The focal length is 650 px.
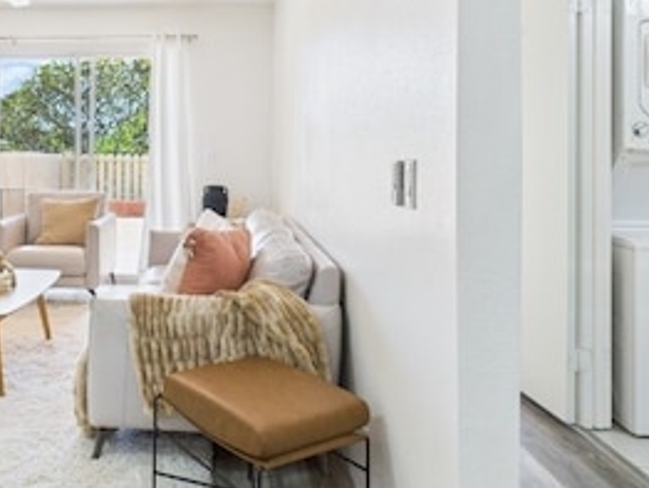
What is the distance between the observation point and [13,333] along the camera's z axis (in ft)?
12.9

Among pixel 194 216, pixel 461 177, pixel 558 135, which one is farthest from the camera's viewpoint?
pixel 194 216

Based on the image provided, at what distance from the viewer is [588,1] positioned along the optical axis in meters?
3.03

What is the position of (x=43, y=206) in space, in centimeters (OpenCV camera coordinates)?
(-222, -28, 484)

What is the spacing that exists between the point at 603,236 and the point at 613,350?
0.51 m

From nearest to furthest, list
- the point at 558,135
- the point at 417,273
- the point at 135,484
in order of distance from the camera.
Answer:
1. the point at 417,273
2. the point at 135,484
3. the point at 558,135

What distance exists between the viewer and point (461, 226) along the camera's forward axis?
1436 mm

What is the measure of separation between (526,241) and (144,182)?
335 centimetres

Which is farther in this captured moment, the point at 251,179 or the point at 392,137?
the point at 251,179

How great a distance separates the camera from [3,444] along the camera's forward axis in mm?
2551

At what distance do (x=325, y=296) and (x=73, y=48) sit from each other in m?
3.84

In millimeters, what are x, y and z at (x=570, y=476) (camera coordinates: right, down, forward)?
(843, 809, 2848)

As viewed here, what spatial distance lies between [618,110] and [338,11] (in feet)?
4.37

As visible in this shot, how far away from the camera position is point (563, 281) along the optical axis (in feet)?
10.5

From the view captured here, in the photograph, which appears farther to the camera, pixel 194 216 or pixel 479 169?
pixel 194 216

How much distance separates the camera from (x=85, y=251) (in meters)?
4.62

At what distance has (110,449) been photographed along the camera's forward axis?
2618 mm

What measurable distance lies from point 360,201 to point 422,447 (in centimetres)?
86

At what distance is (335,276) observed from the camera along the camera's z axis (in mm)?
2705

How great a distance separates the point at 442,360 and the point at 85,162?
468 centimetres

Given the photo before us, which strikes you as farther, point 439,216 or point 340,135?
point 340,135

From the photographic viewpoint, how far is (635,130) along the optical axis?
10.2ft

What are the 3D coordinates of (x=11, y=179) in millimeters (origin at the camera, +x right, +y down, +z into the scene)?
(-2803, -560, 5390)
